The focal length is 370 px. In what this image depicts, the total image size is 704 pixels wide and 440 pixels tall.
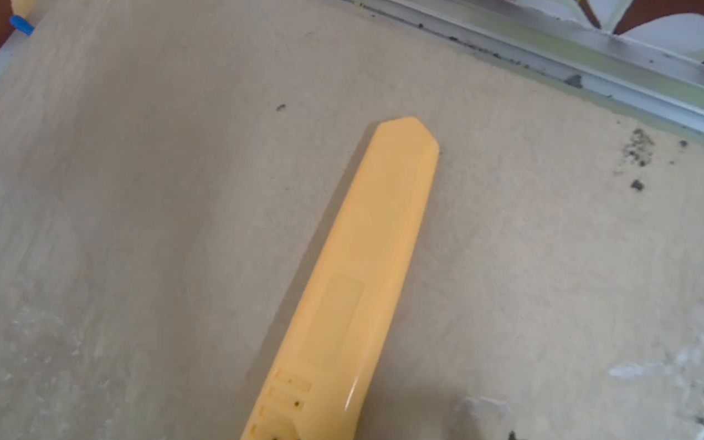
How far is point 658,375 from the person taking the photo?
97 mm

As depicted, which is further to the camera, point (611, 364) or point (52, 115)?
point (52, 115)

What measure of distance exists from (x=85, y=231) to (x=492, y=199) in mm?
152

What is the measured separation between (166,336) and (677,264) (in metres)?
0.17

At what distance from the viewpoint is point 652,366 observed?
0.322ft

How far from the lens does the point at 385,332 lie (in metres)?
0.11

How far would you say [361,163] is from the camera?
0.14m

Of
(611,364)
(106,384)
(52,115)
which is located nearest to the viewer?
(611,364)

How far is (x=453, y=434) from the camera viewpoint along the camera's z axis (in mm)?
104

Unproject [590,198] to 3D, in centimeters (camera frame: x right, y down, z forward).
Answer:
(8.2, -0.7, 11.8)

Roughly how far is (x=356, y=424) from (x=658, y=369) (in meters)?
0.09

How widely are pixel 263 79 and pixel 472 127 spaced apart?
0.282 feet

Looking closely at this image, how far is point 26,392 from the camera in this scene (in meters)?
0.14

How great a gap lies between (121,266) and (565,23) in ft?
0.77

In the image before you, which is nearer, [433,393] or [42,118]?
[433,393]

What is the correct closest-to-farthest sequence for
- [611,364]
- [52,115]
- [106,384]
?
1. [611,364]
2. [106,384]
3. [52,115]

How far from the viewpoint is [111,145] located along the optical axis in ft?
0.55

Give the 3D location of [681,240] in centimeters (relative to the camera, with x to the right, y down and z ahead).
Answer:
(10.7, 0.6, 10.8)

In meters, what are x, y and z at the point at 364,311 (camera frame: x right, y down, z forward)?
(0.004, 0.026, 0.111)

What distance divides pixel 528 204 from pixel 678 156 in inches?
2.14

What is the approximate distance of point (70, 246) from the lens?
0.15 metres

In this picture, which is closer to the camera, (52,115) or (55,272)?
(55,272)

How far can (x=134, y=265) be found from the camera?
0.481 ft
